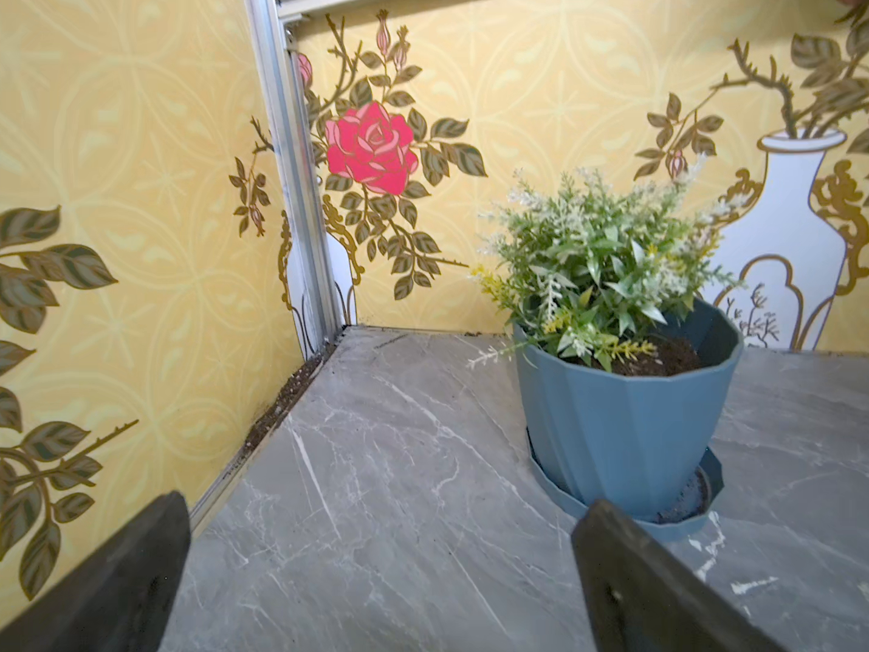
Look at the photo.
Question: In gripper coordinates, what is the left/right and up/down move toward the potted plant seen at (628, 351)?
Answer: 0.141 m right, then 0.044 m down

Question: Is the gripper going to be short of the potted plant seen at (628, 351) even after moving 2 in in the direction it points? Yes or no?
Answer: yes

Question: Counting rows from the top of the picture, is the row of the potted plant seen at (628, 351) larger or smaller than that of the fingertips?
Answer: smaller

